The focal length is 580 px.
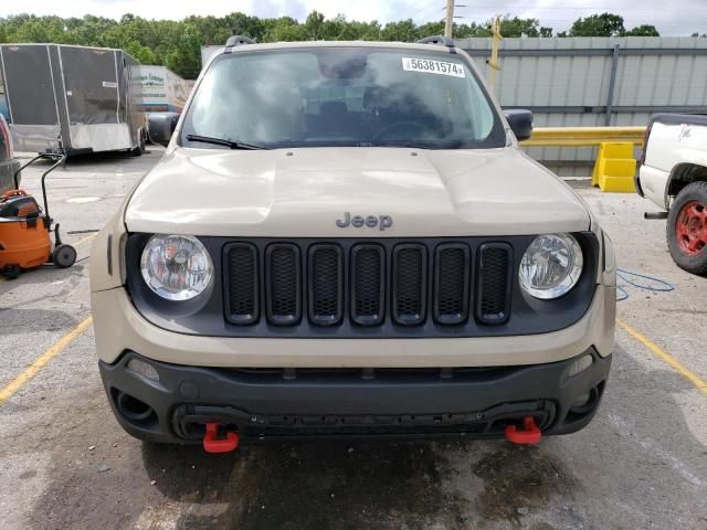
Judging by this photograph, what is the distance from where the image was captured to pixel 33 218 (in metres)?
5.88

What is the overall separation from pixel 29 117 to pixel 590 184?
1495cm

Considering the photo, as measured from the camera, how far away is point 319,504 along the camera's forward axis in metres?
2.61

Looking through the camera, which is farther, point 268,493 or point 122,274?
point 268,493

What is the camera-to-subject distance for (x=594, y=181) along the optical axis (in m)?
12.7

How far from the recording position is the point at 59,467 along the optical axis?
9.52 feet

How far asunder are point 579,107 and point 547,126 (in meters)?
0.95

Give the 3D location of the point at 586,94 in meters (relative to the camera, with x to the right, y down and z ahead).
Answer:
(6.30, -4.62, 15.64)

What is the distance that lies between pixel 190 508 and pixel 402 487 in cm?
97

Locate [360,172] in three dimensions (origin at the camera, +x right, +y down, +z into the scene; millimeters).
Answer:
(30, -391, 2445)

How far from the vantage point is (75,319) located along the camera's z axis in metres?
4.92

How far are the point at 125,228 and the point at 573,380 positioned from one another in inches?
69.8

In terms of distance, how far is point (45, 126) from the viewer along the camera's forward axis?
16.2m

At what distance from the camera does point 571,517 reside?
8.35ft

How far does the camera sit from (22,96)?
1603cm

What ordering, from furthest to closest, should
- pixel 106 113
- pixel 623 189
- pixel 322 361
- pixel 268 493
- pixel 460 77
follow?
pixel 106 113 > pixel 623 189 > pixel 460 77 > pixel 268 493 > pixel 322 361

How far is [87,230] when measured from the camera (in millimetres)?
8656

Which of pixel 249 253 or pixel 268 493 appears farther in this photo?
pixel 268 493

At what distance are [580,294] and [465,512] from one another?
43.9 inches

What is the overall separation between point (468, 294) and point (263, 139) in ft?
5.04

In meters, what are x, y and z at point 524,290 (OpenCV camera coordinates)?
(0.64, 0.10, 2.18)

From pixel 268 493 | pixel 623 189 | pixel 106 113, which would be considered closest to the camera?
pixel 268 493

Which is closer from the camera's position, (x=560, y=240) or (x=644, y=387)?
(x=560, y=240)
